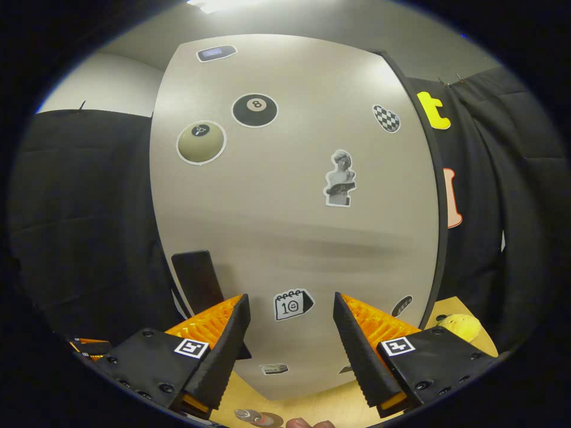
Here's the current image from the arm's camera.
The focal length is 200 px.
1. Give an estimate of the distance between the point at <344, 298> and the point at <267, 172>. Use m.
around 0.127 m
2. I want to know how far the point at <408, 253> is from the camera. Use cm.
around 19.7 cm
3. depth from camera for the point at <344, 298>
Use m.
around 0.126 m
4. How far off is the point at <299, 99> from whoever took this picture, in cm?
around 15.2 cm
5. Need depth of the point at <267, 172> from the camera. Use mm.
around 150 mm
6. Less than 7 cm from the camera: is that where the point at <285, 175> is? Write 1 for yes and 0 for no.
0
